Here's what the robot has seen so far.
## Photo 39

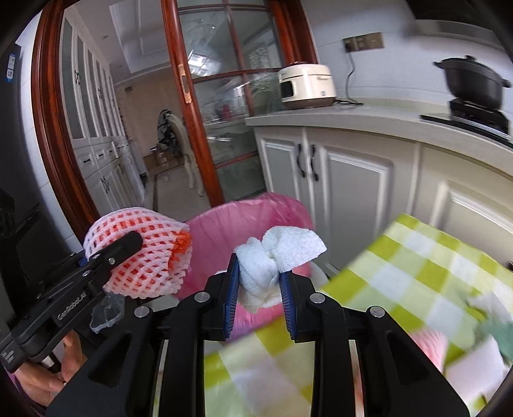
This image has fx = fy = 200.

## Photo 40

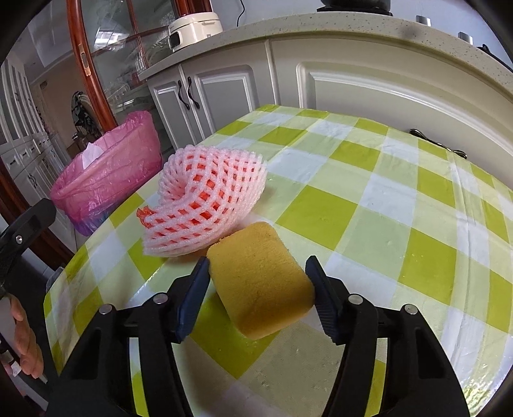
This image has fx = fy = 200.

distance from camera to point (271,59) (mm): 342
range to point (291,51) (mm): 300
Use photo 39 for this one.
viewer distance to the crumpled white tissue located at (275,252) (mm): 114
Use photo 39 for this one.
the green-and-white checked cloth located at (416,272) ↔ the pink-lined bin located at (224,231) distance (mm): 375
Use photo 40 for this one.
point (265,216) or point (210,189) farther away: point (265,216)
